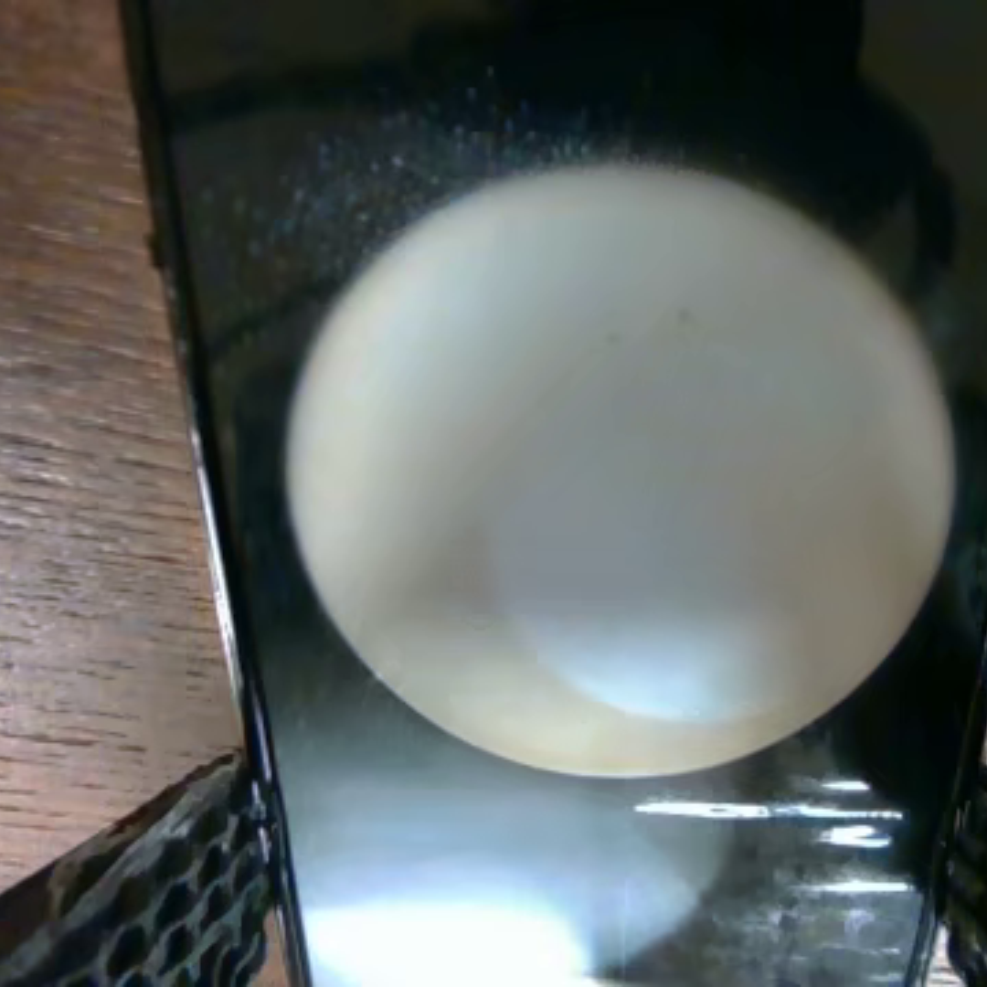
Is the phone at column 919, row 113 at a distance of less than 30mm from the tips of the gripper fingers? no
